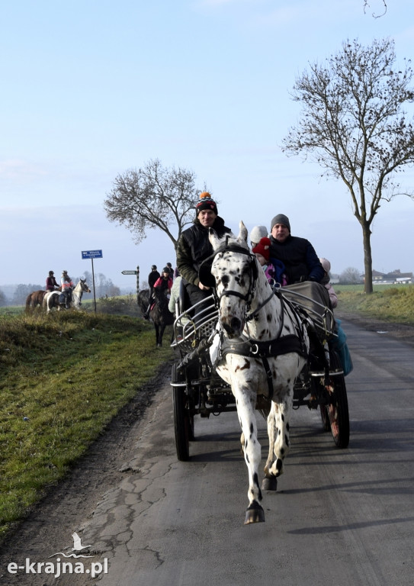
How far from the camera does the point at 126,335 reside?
23.5 meters

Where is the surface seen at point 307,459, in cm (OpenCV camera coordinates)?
(102, 169, 704)

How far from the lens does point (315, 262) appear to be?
789 centimetres

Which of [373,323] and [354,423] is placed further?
[373,323]

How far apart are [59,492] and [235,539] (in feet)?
7.56

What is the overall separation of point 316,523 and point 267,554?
0.68 metres

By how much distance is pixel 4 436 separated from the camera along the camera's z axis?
9.38 metres

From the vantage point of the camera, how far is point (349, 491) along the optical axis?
5926mm

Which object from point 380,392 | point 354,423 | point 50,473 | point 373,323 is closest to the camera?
point 50,473

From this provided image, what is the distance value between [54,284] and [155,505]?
99.4 feet

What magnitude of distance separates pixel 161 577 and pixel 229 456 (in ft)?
10.1

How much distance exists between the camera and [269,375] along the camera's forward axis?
18.8ft

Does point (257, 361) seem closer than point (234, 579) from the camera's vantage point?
No

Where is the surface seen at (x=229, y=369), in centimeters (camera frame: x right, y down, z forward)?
(19, 65, 588)

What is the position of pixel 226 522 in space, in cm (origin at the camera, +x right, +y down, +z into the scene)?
(15, 176, 536)

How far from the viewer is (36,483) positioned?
687 centimetres

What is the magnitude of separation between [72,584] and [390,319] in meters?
24.6

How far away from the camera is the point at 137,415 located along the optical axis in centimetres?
1041

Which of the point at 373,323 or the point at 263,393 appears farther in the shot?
the point at 373,323

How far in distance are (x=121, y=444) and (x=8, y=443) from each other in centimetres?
159

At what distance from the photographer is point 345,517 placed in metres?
5.29

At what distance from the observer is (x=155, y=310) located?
20.1 metres

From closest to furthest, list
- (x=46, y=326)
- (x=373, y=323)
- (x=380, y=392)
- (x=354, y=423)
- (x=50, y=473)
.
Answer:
(x=50, y=473) < (x=354, y=423) < (x=380, y=392) < (x=46, y=326) < (x=373, y=323)
